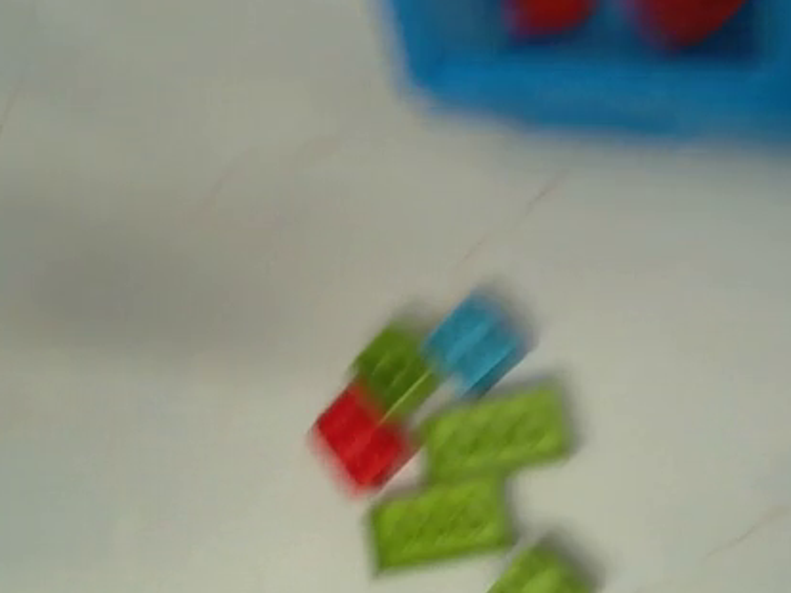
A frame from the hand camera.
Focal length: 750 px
With y growing downward, would a filter keeping objects whose y is greater than the y of the small green lego at 505,431 keep the lime green lego at 442,521?
=> yes
Which is safer from a crop that removes the top part of the photo, the lime green lego at 442,521 or the small green lego at 505,431?
=> the lime green lego
